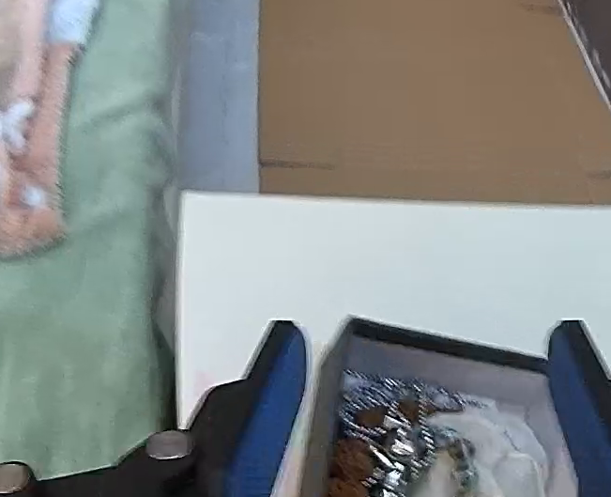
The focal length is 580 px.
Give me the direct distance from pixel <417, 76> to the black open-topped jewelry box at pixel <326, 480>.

35.1in

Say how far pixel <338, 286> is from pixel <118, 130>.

5.8in

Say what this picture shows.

A gripper with blue-padded fingers is held over an open dark-edged box of small mixed items on a white surface, with green fabric to the left and brown cardboard behind.

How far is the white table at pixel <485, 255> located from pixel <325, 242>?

3.3in

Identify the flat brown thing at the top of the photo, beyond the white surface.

It looks like a piece of cardboard, possibly part of a box.

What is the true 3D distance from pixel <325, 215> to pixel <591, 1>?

42.9in

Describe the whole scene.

Two black gripper fingers with blue pads reach in from the bottom of the view, on either side of an open box with dark edges that holds shiny silvery, brown and white items. The box sits on a plain white surface. To the left is a green cloth with a fuzzy pinkish-orange and pale fabric on it, and brown cardboard lies beyond the white surface.

